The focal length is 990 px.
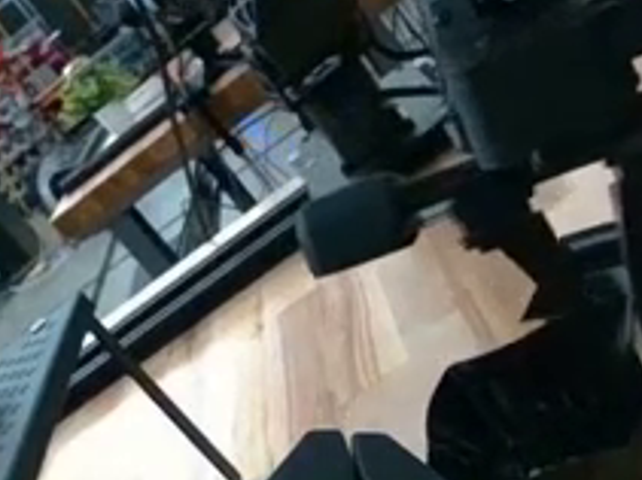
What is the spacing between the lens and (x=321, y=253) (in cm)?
35.2

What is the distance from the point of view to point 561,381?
0.368 m

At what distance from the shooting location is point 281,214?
94.1cm

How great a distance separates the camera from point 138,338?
92.0 cm

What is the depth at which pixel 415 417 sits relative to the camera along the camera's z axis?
0.491 m

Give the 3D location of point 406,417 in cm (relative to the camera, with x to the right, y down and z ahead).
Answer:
(4.3, 9.1, 49.9)

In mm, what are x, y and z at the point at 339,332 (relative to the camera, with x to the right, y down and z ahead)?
(11, 62, 654)

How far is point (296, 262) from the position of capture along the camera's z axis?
0.836m

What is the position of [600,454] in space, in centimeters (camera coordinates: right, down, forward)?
(9.4, 7.2, 33.1)

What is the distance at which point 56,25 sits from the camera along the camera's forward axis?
4328 mm

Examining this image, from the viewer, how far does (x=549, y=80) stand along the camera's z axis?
0.290 meters

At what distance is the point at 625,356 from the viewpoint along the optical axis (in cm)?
35.5
